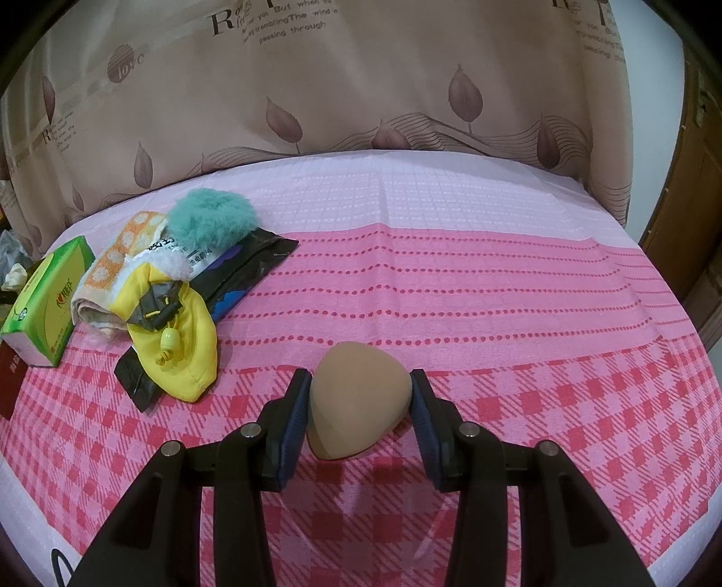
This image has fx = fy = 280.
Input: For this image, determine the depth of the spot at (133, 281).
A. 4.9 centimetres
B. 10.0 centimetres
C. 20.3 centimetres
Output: B. 10.0 centimetres
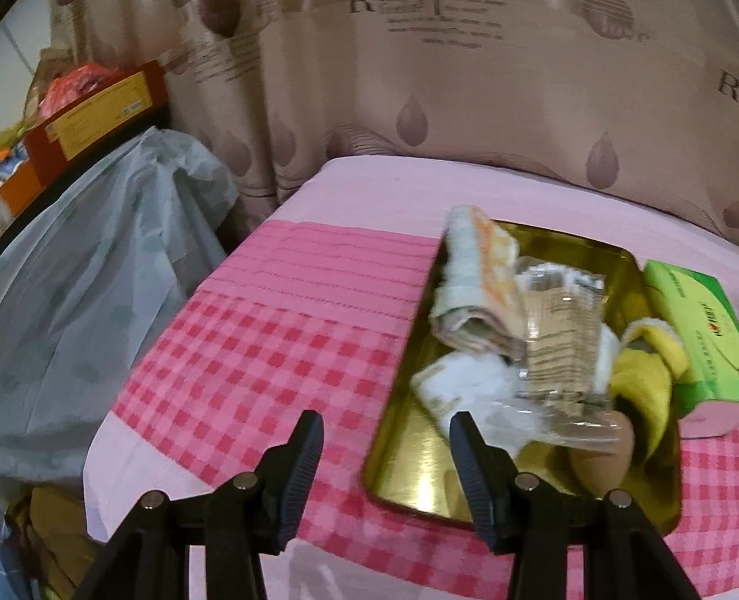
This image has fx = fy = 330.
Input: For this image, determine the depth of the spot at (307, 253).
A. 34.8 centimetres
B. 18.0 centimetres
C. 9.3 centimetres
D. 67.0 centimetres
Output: A. 34.8 centimetres
